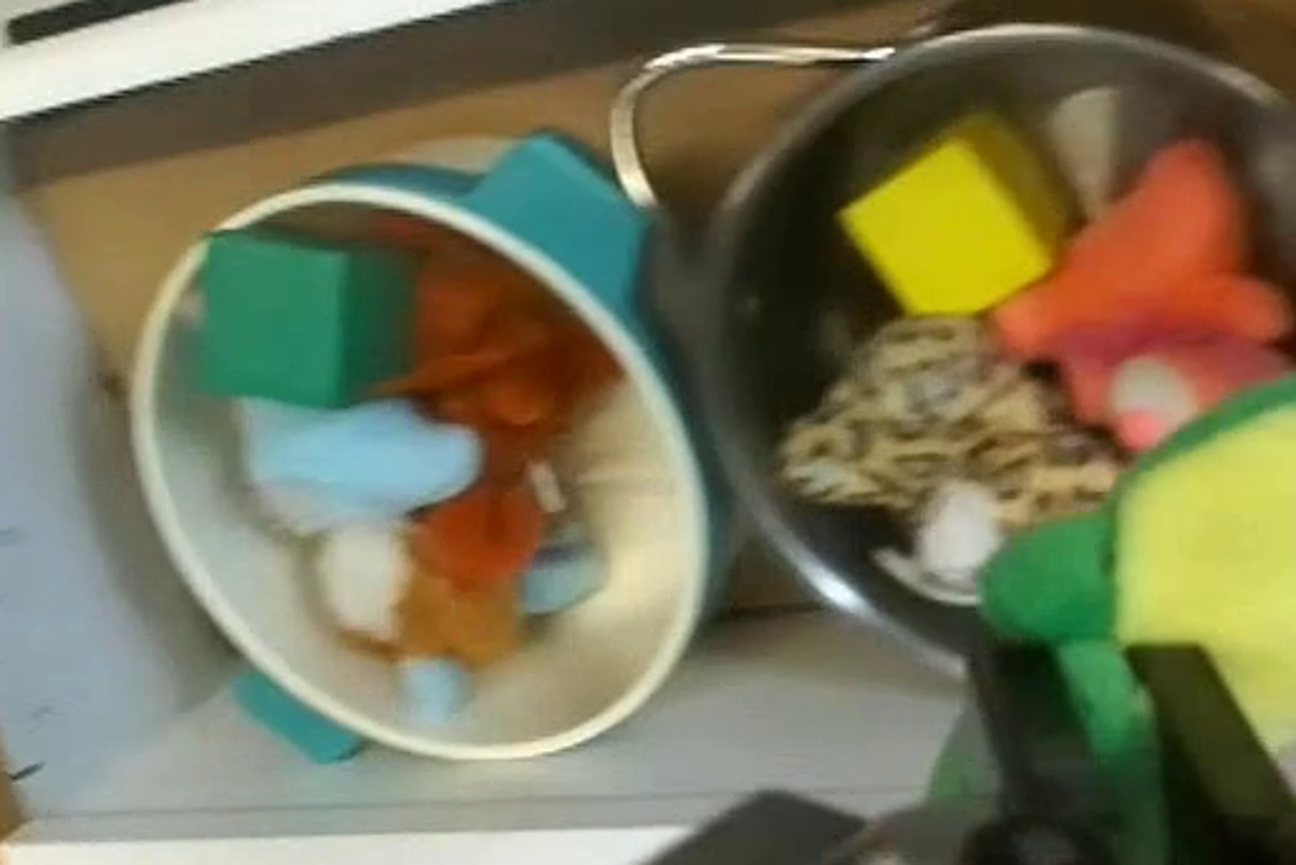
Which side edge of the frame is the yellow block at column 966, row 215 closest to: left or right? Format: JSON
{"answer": "right"}
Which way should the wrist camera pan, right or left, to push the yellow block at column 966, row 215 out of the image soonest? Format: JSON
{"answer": "left"}
